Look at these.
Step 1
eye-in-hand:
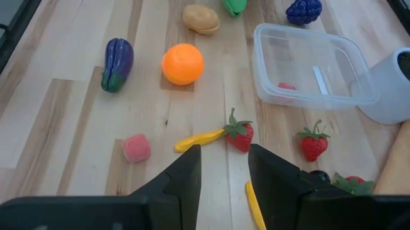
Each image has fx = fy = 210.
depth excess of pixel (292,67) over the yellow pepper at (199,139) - 10.1 centimetres
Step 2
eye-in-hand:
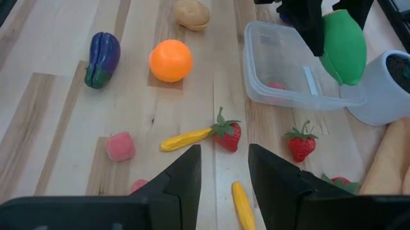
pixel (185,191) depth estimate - 6.3 centimetres
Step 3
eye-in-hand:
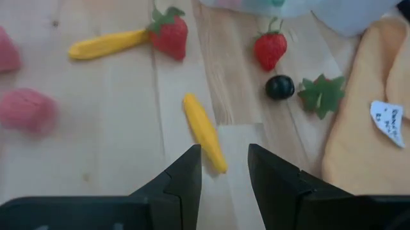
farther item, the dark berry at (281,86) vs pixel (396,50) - Pixel (396,50)
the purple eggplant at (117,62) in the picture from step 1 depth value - 25.0 centimetres
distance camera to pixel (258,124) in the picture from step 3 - 18.3 centimetres
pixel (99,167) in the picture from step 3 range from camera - 13.3 centimetres
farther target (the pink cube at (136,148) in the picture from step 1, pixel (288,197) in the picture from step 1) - The pink cube at (136,148) in the picture from step 1
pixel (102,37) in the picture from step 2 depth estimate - 24.7 centimetres
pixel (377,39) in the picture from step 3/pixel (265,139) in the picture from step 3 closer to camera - Pixel (265,139) in the picture from step 3
